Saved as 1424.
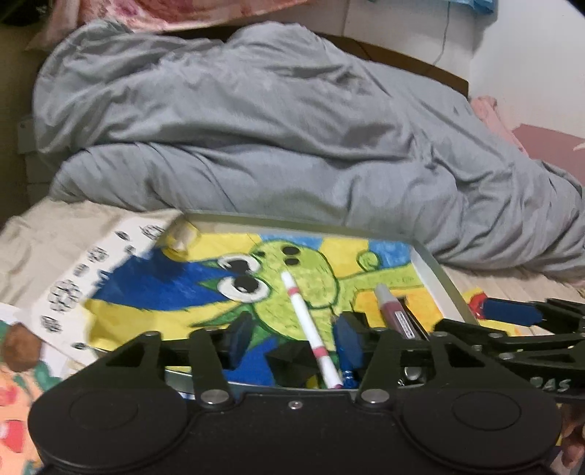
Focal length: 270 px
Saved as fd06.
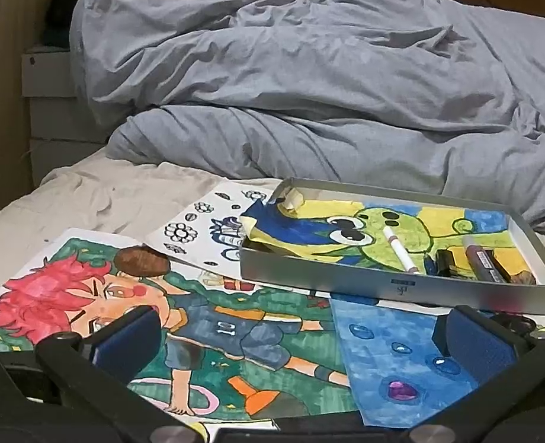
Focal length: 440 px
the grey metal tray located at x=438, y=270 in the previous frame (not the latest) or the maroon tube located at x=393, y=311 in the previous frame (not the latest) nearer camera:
maroon tube
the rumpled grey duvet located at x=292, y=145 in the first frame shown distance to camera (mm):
393
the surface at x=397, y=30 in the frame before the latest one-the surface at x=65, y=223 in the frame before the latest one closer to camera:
surface at x=65, y=223 in the frame before the latest one
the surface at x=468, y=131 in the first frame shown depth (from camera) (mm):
446
